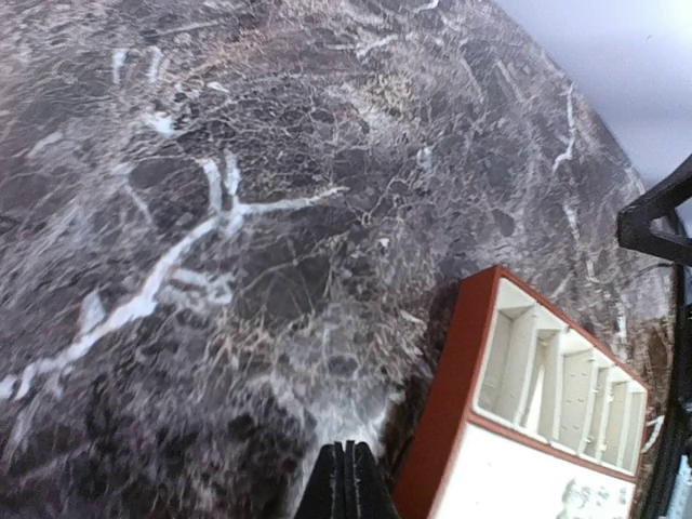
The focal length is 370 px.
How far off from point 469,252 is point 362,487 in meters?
0.122

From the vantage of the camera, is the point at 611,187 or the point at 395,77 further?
the point at 611,187

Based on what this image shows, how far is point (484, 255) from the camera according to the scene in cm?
16.8

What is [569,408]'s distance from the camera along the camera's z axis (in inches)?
5.74

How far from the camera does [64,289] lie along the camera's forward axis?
0.095m

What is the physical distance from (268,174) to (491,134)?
14.6 cm

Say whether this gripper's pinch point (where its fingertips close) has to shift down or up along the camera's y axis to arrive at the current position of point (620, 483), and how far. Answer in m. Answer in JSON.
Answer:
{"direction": "down", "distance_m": 0.063}

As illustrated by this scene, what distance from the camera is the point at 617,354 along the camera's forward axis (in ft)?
0.644

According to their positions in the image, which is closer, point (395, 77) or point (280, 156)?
point (280, 156)

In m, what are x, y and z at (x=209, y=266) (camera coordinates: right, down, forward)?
(-0.042, 0.002, 0.117)

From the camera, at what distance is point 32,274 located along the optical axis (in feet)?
0.299

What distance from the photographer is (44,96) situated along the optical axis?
0.108 meters

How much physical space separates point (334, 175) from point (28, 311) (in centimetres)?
12.3

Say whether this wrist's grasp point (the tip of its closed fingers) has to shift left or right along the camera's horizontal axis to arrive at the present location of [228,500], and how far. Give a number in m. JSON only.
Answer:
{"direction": "left", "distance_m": 0.036}

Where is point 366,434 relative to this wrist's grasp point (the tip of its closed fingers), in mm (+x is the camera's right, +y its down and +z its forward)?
(8, 5, 26)

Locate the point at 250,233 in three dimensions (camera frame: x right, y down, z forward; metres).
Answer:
(-0.030, -0.010, 0.126)

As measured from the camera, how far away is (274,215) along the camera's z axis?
0.432ft

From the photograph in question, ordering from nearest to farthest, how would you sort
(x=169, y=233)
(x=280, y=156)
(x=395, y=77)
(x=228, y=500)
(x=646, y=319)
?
(x=228, y=500) → (x=169, y=233) → (x=280, y=156) → (x=395, y=77) → (x=646, y=319)

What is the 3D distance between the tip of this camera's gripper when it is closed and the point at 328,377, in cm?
3.2

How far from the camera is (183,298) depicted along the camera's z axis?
0.110 metres

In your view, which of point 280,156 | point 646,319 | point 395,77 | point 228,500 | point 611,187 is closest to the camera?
point 228,500

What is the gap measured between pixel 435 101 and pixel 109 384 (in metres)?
0.205

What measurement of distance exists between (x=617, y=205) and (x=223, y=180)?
32.3 centimetres

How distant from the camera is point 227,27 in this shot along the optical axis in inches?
6.06

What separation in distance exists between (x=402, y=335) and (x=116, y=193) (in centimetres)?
11.6

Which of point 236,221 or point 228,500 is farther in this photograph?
point 236,221

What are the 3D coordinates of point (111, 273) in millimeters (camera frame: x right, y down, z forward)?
(-71, 4, 103)
